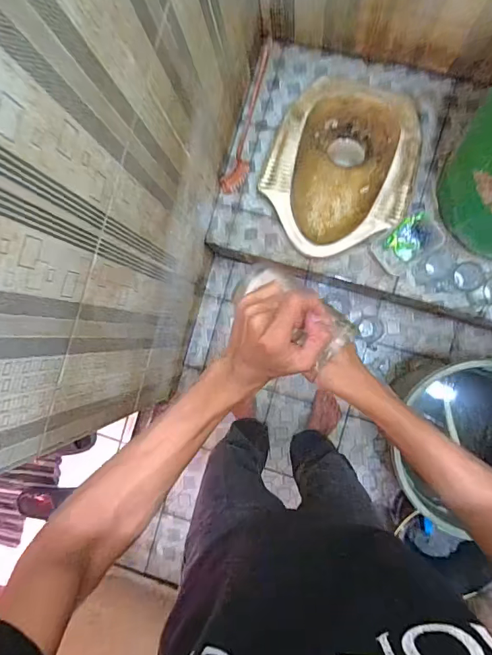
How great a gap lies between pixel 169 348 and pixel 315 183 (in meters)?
0.649

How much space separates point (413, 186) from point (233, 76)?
0.557 m

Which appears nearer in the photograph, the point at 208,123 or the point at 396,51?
the point at 208,123

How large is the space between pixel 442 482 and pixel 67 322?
0.554 metres

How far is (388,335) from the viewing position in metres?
1.332

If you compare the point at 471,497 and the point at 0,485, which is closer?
the point at 471,497

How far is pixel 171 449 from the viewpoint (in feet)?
1.267

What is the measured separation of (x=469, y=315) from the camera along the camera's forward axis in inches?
44.87

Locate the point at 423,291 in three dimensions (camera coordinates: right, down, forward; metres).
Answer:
(0.498, -0.101, 1.192)

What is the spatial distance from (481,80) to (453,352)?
0.768m

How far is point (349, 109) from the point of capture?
1.222 metres

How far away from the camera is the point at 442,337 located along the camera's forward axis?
4.454 feet

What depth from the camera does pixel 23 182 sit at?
1.572 feet

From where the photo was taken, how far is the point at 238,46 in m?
1.052

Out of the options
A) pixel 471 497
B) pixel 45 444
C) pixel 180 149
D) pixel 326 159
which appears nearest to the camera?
pixel 471 497

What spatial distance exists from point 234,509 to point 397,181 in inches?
36.85

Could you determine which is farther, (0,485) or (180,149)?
(0,485)

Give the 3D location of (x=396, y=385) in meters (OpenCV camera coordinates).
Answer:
(0.480, 0.186, 1.357)

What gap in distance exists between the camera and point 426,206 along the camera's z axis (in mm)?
1209

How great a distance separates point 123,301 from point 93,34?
43.9 cm

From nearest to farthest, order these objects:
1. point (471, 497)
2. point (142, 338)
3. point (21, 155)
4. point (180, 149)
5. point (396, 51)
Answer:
point (471, 497) → point (21, 155) → point (180, 149) → point (142, 338) → point (396, 51)

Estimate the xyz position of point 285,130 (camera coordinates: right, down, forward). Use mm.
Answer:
(113, -556, 1202)

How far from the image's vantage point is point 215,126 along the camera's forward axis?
42.51 inches
